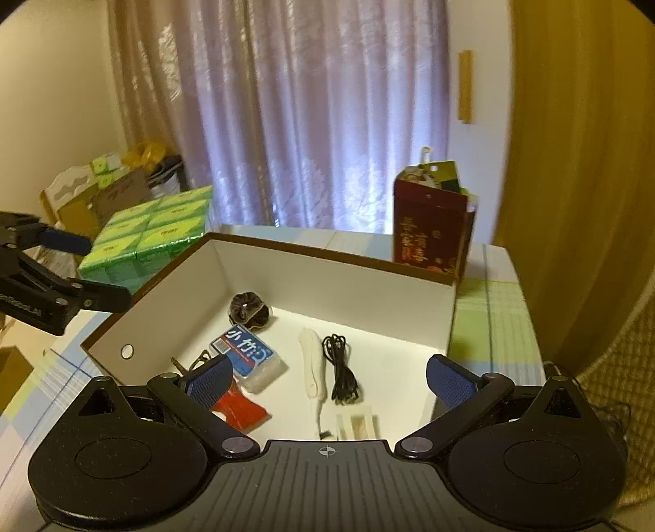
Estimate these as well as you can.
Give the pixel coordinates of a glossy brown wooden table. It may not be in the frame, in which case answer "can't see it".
can't see it
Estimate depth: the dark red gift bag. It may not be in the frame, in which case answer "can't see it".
Close to 38.3 centimeters.
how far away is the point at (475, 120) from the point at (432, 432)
roughly 82.1 centimeters
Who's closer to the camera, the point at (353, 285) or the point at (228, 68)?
I'd say the point at (353, 285).
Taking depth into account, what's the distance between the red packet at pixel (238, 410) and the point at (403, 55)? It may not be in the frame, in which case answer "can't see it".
About 132.8 centimeters apart.
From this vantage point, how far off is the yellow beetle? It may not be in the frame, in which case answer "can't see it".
can't see it
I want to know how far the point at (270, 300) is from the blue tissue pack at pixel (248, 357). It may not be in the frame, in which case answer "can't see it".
12.1 centimeters
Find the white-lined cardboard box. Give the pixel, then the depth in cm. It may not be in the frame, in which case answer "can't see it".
(328, 269), 36.2 centimeters
